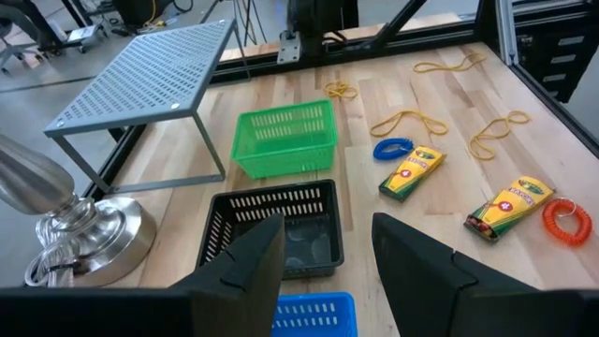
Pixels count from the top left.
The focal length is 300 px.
1. Need to align with the black tray at [310, 241]: what's my horizontal and vertical correction? A rough figure will do.
Left: 1 mm, down: 153 mm
2. How far forward along the approach axis does the black tray at [310, 241] sit relative to the gripper's fingertips? A rough figure will do.
~224 mm
